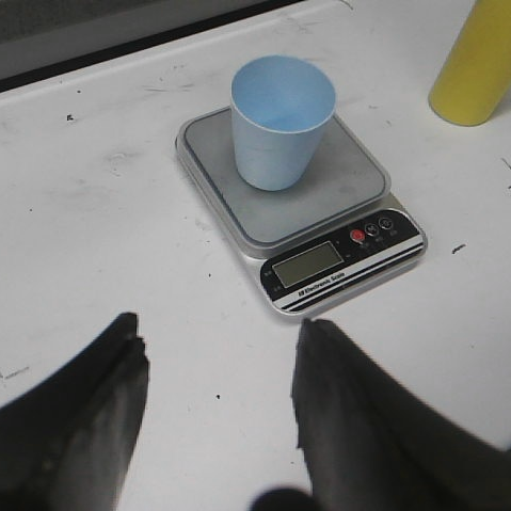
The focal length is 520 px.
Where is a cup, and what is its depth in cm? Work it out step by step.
Location: (283, 95)
Edge pixels: (283, 56), (283, 188)
Apparent span = 188 - 56 = 132 px
True span ≈ 9.9 cm
Depth = focal length · true span / apparent span = 520 · 9.9 / 132 = 39.0 cm
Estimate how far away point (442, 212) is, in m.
0.469
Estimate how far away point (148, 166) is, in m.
0.479
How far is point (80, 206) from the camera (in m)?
0.452
